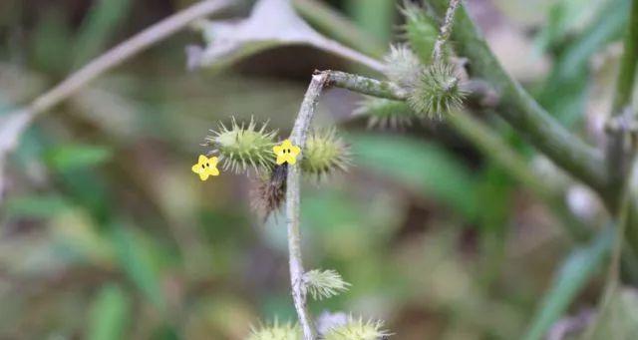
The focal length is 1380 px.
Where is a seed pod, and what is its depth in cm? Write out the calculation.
Position in the image: (243, 147)
Opposite edges: (206, 139), (273, 154)
Size in the image = sqrt((273 - 206)^2 + (154 - 139)^2) = 69 px
Real size: about 2.0 cm
Depth = focal length * real size / size in the image = 1380 * 2.0 / 69 = 40.0 cm
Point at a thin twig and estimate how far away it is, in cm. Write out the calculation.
Position in the image: (365, 85)
Opposite edges: (322, 72), (407, 95)
Size in the image = sqrt((407 - 322)^2 + (95 - 72)^2) = 88 px
Real size: about 2.6 cm
Depth = focal length * real size / size in the image = 1380 * 2.6 / 88 = 40.8 cm
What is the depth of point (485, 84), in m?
0.46
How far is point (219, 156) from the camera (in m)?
0.40
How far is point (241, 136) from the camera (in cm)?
39.6
